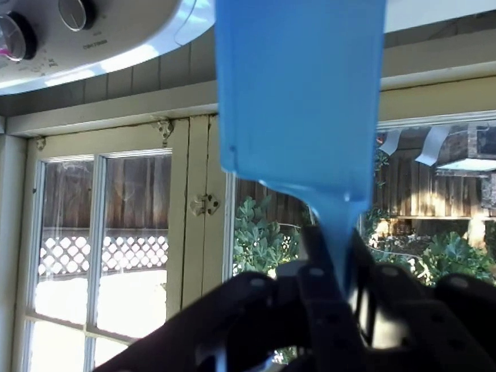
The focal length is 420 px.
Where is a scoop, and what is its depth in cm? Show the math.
Location: (301, 96)
Endpoints: (219, 144), (374, 148)
Size in pixels = sqrt((374 - 219)**2 + (148 - 144)**2) = 155 px
Actual size ~ 5.3 cm
Distance from the camera = focal length * actual size / size in pixels = 420 * 5.3 / 155 = 14.4 cm
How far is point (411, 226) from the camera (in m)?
0.650
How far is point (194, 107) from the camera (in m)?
0.823
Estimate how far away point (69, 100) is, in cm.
108.4
